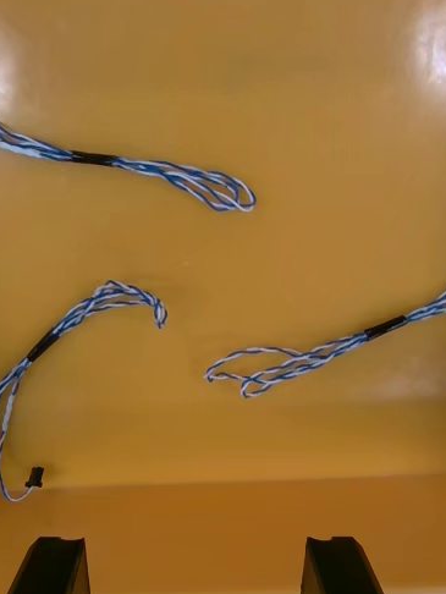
Input: What is the distance between the camera and the point at column 331, row 394 (inches)?
Output: 9.6 inches
Input: how far apart the point at column 144, row 422 and the point at column 331, row 394
[inches]
Output: 3.8 inches
Input: Let me know the depth of the point at column 423, row 54. [inches]
Output: 7.8 inches
Input: What's the spatial distance between the point at column 358, row 319 and the point at column 323, row 270 (inches)?
Output: 1.2 inches
